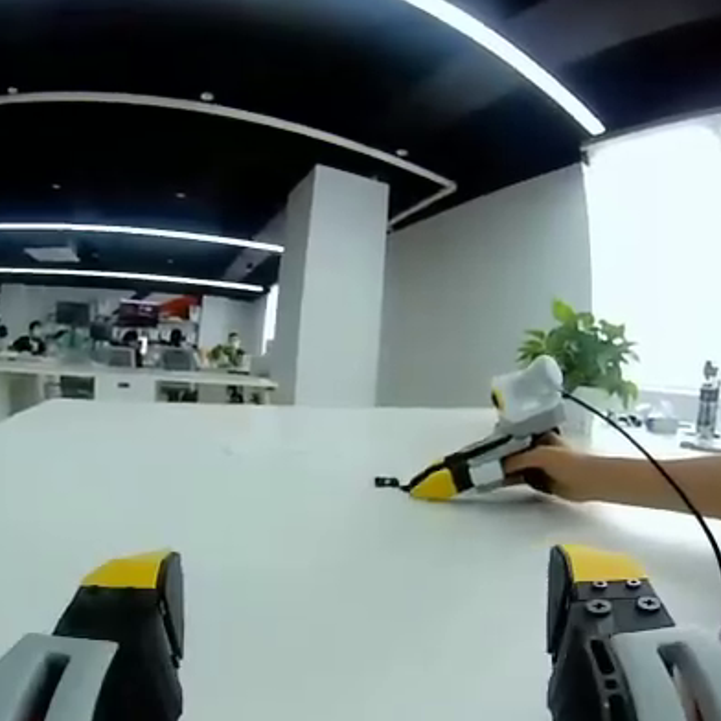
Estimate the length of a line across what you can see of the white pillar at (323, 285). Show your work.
Actual size ~ 85.8 cm
Opposite edges: (280, 283), (381, 289)
Size in pixels = sqrt((381 - 280)**2 + (289 - 283)**2) = 101 px
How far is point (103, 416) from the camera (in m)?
0.718
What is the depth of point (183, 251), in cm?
486.2
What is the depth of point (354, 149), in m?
2.762
